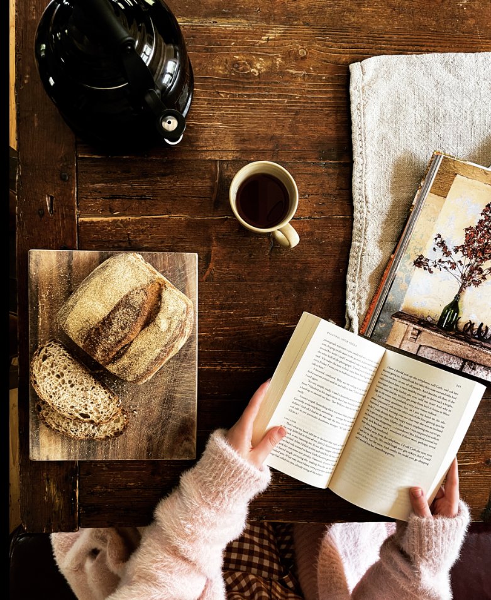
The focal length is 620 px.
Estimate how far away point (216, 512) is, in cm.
78.7
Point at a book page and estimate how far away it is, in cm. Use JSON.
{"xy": [319, 400], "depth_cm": 80.4}
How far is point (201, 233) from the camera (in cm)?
81.0
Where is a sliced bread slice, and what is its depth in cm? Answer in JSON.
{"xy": [82, 426], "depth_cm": 78.0}
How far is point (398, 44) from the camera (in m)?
0.828
